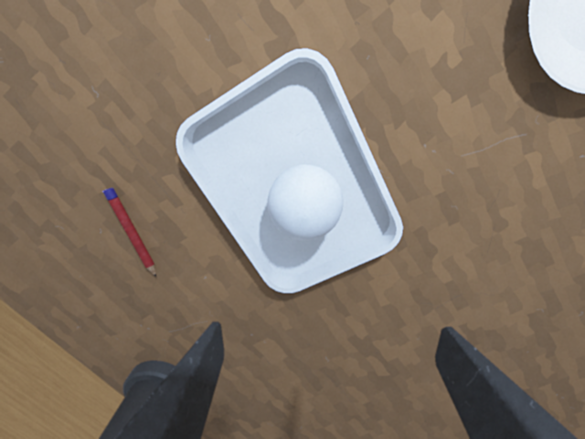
The straight-line distance between the surface at column 99, row 261 and the pen at pixel column 130, row 229 is 0.07 m.
Seen from the camera, the pen at pixel column 130, row 229 lies at a depth of 0.29 m.
Along the depth axis, the surface at column 376, row 422 lies beyond the surface at column 430, row 241 by 0.11 m.
The estimated depth of the tray at pixel column 277, row 143 from the camera is 0.26 m.
The surface at column 252, row 240 and the tray at pixel column 277, row 143 are 0.11 m apart.
